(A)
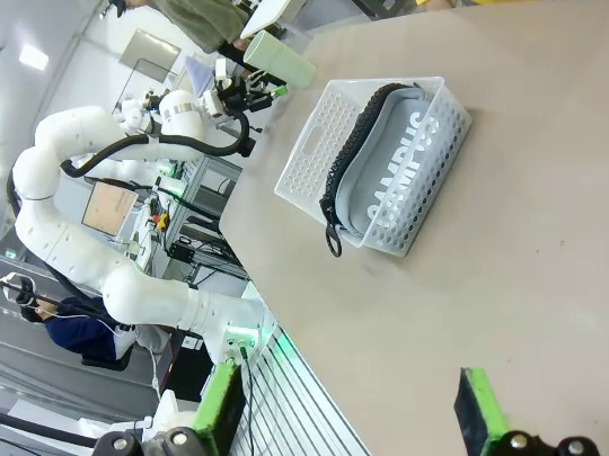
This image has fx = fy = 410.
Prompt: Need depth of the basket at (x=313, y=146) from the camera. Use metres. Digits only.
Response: 0.680

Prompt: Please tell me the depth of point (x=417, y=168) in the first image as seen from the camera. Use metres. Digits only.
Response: 0.442

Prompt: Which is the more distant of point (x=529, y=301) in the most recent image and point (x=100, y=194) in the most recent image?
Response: point (x=100, y=194) in the most recent image

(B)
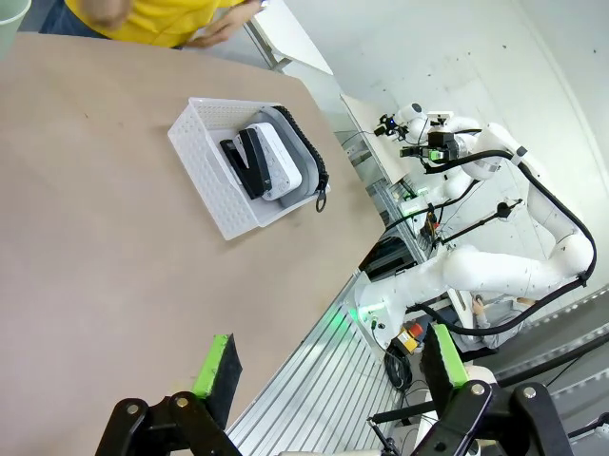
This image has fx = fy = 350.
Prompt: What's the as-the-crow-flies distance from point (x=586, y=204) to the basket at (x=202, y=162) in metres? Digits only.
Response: 3.855

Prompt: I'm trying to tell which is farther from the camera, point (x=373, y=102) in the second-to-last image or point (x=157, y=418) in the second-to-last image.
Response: point (x=157, y=418) in the second-to-last image

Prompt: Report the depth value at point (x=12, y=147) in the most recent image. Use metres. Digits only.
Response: 0.273

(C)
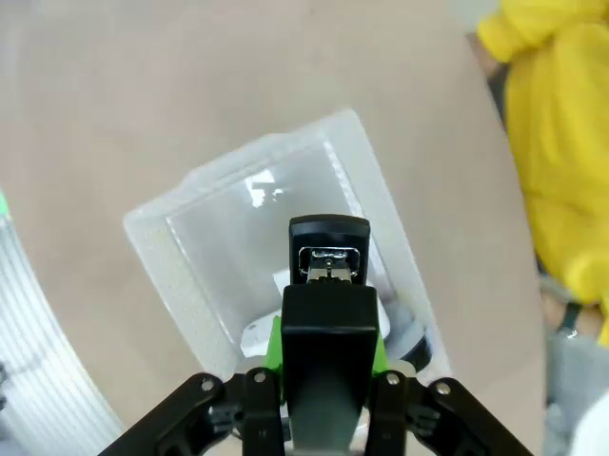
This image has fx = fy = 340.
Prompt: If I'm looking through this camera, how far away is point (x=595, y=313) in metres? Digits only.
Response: 0.373

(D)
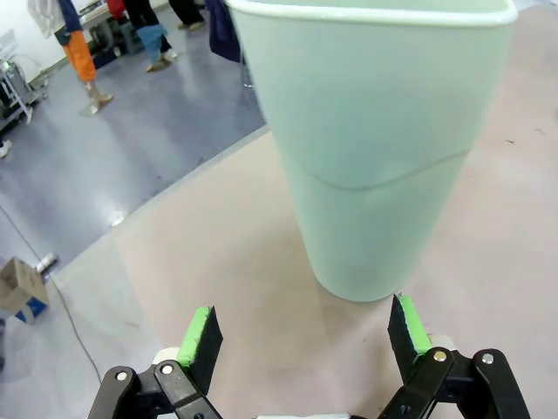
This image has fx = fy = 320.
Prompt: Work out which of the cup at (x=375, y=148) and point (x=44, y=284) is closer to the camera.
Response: cup at (x=375, y=148)

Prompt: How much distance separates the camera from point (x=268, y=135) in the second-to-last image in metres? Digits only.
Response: 0.339

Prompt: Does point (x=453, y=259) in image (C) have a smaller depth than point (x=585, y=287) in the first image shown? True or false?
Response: False

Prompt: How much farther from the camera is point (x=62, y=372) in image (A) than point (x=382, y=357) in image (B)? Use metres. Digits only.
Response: 1.962

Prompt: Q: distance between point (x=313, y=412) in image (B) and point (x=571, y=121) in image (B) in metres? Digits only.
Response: 3.665

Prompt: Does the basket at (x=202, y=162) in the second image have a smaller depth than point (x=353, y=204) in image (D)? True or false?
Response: False

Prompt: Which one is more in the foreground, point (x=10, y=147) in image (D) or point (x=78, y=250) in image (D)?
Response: point (x=78, y=250) in image (D)

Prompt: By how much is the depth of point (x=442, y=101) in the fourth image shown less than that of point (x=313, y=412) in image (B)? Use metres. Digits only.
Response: 0.616

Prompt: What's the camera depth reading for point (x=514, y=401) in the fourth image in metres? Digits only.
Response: 0.061

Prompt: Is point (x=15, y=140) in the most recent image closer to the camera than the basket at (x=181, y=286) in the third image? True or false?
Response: False

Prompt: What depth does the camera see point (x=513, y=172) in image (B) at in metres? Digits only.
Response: 3.095

